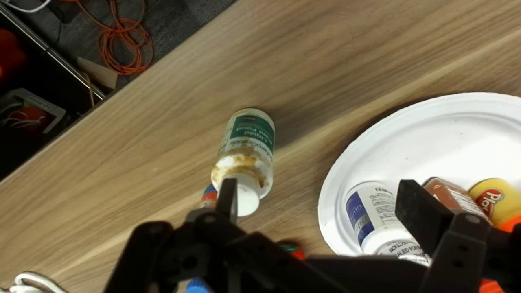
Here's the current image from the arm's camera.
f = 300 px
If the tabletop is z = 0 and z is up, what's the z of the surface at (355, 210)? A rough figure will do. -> ~3 cm
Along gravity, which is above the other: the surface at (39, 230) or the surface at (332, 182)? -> the surface at (332, 182)
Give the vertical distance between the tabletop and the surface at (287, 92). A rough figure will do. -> ~0 cm
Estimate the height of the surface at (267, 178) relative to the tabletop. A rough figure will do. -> ~8 cm
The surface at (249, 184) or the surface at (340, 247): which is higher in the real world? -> the surface at (249, 184)
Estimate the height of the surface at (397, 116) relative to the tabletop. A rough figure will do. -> ~2 cm
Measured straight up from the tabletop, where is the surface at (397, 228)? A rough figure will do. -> ~6 cm
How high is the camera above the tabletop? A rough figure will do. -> ~23 cm
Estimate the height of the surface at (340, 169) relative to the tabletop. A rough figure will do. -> ~2 cm
